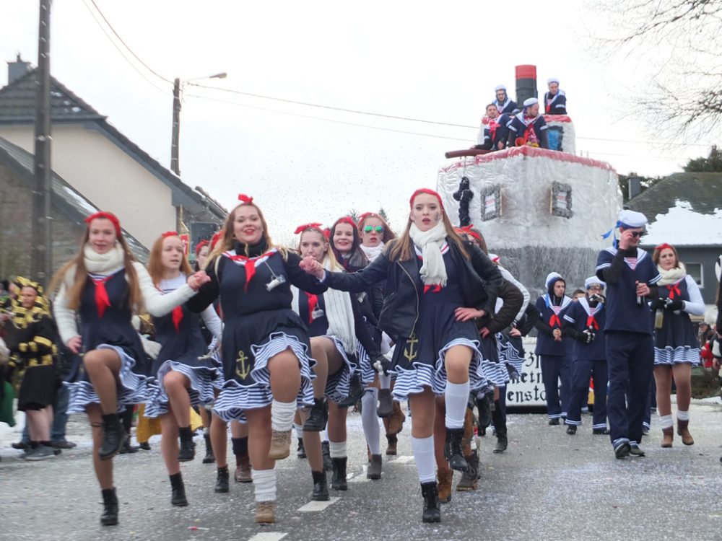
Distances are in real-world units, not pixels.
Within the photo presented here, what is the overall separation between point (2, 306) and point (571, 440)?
6595mm

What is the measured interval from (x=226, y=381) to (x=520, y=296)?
195 centimetres

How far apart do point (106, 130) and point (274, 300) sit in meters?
25.9

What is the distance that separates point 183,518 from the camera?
6.83m

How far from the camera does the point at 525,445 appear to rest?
11352 mm

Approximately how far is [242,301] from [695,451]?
5496mm

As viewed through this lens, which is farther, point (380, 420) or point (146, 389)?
point (380, 420)

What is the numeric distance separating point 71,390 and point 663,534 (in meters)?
3.60

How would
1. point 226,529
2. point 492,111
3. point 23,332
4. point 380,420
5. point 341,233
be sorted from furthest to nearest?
1. point 492,111
2. point 380,420
3. point 23,332
4. point 341,233
5. point 226,529

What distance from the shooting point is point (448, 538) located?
19.3 feet

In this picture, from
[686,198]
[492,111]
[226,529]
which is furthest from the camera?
[686,198]

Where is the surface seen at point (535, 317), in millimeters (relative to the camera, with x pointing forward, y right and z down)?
(9742, 1568, 419)

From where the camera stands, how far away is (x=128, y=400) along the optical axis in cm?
684

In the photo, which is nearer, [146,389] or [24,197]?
[146,389]

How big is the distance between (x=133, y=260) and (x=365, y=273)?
1.51 m

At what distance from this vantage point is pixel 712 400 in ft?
64.3

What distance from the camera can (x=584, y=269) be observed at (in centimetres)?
2378

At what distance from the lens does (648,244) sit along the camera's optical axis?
184ft

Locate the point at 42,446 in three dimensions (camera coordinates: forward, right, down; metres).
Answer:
(11.43, -3.35, 1.86)

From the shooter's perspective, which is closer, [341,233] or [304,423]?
[304,423]

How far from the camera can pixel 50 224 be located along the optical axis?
1482 cm

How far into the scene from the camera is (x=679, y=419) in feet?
36.0

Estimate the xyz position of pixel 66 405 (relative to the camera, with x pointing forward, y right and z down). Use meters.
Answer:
(12.52, -3.41, 1.56)
